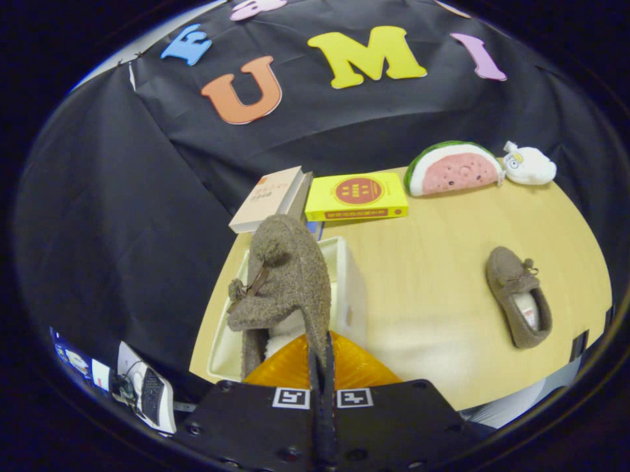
i need the depth for point (367, 358)
Close to 9.7 cm.
does point (212, 189) sit further than 40 cm away from the lens
yes
Point to a yellow book, then give the depth in centimetres.
(356, 195), 54.5 cm
Say the depth of the watermelon-slice plush.
I'd say 43.7 cm.
the camera and the beige book less than 90 cm apart?
yes
